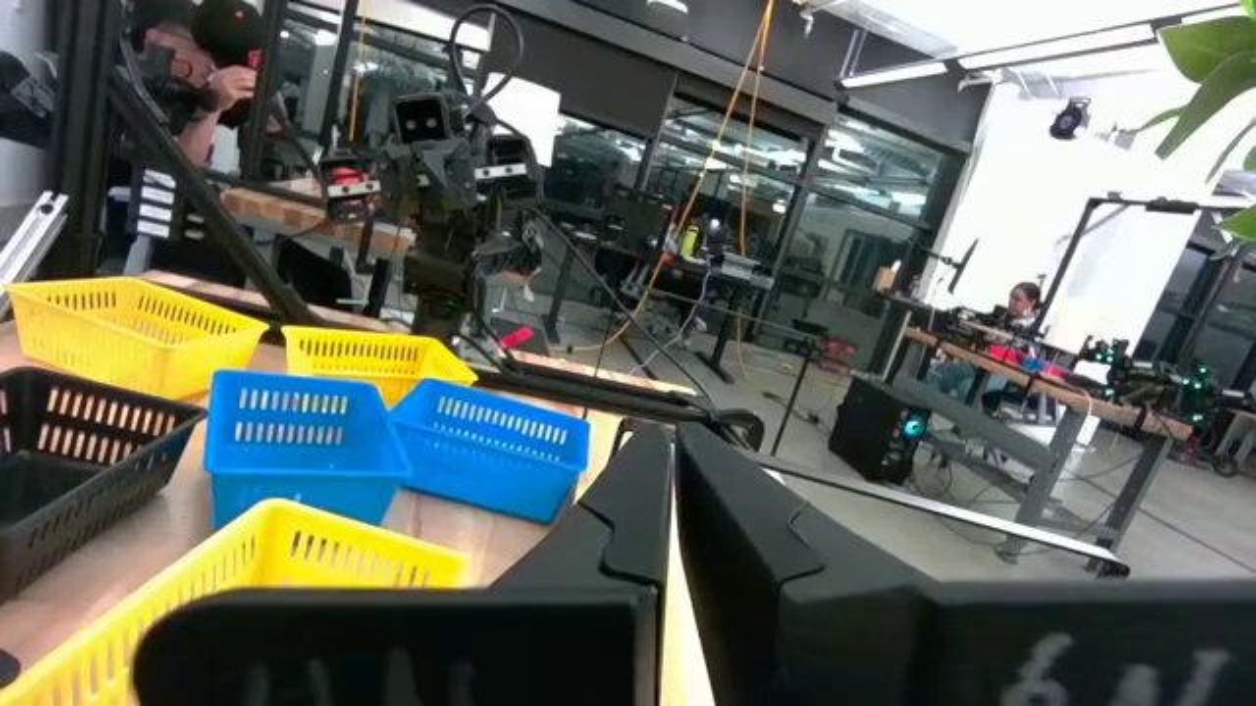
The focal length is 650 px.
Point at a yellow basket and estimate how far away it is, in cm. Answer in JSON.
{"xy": [124, 332], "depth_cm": 47.3}
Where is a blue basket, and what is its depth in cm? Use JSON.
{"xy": [499, 450], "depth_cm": 46.1}
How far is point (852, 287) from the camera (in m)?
4.641
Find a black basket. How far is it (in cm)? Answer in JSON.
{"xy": [93, 438], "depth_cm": 38.9}
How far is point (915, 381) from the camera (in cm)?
361.8
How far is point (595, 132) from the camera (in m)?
4.284
